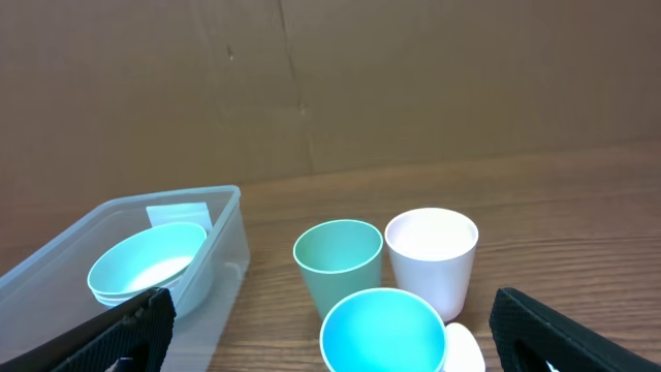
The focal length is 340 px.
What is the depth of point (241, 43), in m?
0.546
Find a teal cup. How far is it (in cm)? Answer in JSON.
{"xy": [338, 247], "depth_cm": 33.1}
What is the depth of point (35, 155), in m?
0.675
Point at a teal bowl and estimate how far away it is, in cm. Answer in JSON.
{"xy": [382, 336], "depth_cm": 24.2}
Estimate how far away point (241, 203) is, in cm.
58.3
